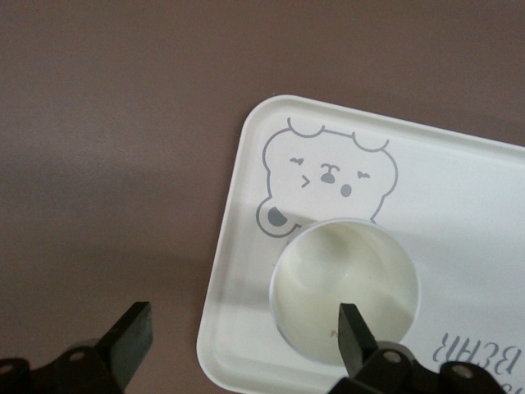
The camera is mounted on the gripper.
> remaining fingertip advance to the tray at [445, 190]?
8.3 centimetres along the approach axis.
> Robot: what's my move to the cup in my own frame, on all axes?
6.7 centimetres to the right, 1.0 centimetres up and 7.9 centimetres forward in the gripper frame.
> which direction should the robot hand go, and how much, to face the tray straight on
Move 14.8 centimetres to the right and 6.3 centimetres up to align with the tray.
